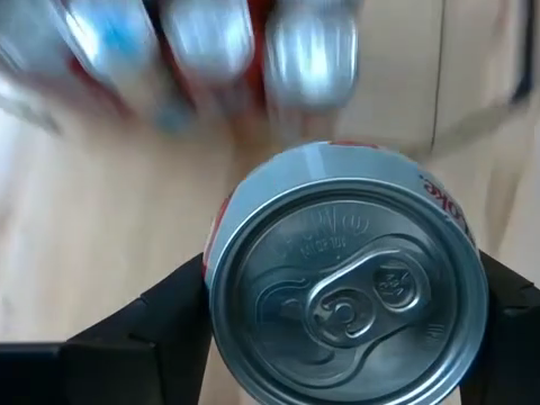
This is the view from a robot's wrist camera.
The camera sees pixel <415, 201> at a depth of 7cm.
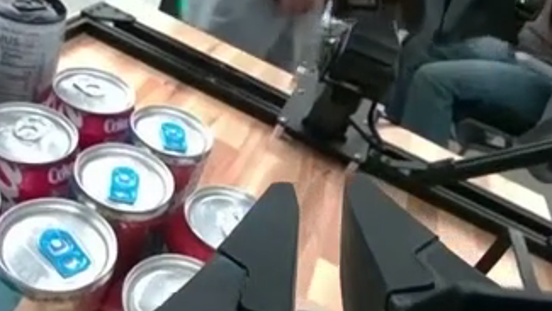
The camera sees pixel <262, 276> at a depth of 7cm.
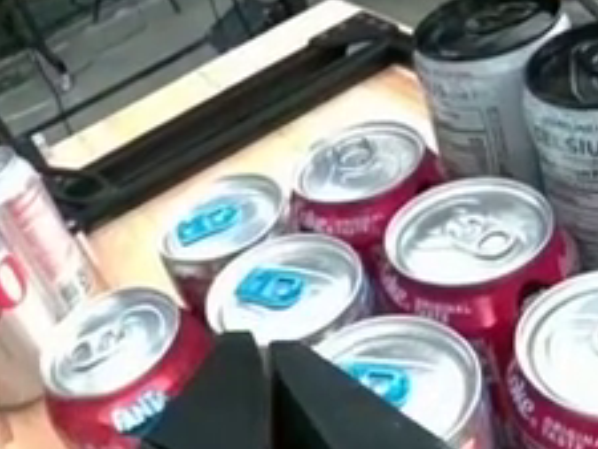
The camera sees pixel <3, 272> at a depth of 51cm.
